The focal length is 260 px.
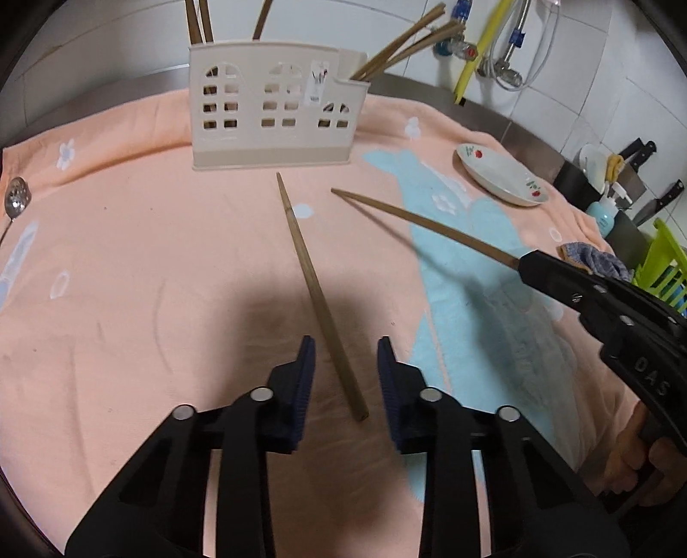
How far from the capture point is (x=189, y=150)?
0.27 meters

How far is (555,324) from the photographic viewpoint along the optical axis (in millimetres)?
204

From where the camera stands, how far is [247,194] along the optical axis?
0.743ft

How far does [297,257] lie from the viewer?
0.19 m

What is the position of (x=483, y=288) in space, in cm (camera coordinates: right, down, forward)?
(12.1, 0.9, 21.1)

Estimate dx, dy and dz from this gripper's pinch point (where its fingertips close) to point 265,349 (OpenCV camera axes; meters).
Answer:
(-0.045, 0.005, 0.009)

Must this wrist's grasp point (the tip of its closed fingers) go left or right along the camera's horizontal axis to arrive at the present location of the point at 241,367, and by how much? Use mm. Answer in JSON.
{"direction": "left", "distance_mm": 56}

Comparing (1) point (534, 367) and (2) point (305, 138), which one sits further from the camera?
(2) point (305, 138)

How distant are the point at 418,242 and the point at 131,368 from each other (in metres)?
0.24

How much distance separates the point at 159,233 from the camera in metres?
0.17

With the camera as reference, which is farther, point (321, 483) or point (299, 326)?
point (299, 326)

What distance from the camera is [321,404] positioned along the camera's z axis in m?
0.13

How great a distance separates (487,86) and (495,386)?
22.07 inches

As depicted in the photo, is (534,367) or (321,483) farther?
(534,367)

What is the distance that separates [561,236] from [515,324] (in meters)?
0.26

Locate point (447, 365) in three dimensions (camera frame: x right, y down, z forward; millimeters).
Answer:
(66, 57, 157)

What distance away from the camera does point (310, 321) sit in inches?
6.17

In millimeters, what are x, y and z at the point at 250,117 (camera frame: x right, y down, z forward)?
(-96, -160, 217)

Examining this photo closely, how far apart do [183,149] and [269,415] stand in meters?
0.34

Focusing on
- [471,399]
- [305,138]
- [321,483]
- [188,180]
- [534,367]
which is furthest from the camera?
[305,138]

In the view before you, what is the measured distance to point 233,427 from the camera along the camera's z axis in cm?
6.0

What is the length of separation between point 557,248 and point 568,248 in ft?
0.07

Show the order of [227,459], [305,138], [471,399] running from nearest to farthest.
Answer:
1. [227,459]
2. [471,399]
3. [305,138]

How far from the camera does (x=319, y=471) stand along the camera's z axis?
0.10 m

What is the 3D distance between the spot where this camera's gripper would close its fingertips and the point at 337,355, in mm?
19

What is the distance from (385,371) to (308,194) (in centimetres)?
19.4

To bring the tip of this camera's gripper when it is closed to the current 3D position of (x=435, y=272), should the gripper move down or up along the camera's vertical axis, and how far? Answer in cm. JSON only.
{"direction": "up", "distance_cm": 3.9}
